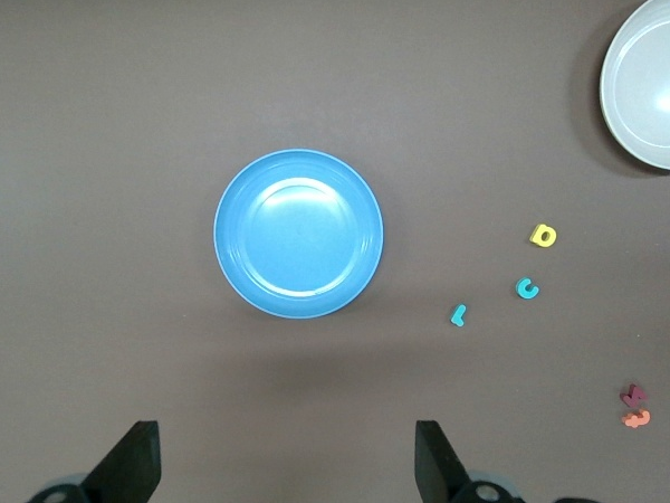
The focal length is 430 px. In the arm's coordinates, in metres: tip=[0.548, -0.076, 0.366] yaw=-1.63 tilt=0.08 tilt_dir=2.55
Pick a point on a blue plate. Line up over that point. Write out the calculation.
Blue plate: pixel (298, 217)
Spot straight below the gripper: (319, 270)
Error right in the image ≈ -0.025 m
Error up in the image ≈ 0.065 m
Image right, in the arm's axes = (cos(yaw), sin(yaw)) = (cos(-1.63), sin(-1.63)) = (-0.059, -0.998)
Image up, in the arm's axes = (-sin(yaw), cos(yaw)) = (0.998, -0.059)
Move = error right * image right + error up * image up = -0.025 * (-0.059, -0.998) + 0.065 * (0.998, -0.059) = (0.066, 0.021) m
Goal = tip + move = (0.548, -0.076) + (0.066, 0.021) = (0.614, -0.055) m
Distance to move = sqrt(0.066^2 + 0.021^2) = 0.069 m
Already lined up (within 0.02 m)? 0.069 >= 0.02, so no
